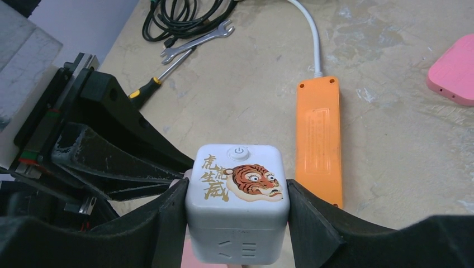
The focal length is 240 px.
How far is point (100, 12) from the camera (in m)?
0.594
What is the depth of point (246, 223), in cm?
12.5
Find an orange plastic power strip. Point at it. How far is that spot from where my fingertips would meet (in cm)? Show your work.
Where the fingertips would meet: pixel (238, 180), depth ≈ 14.8 cm
Orange plastic power strip: pixel (318, 174), depth ≈ 26.6 cm
Ahead = object depth - fingertip depth = 26.6 - 14.8 = 11.8 cm
Right of the fingertips ≈ 8.6 cm
Down from the fingertips ≈ 1.5 cm
Total distance = sqrt(ahead^2 + right^2 + down^2) = sqrt(11.8^2 + 8.6^2 + 1.5^2) = 14.7 cm
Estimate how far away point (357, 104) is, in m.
0.297
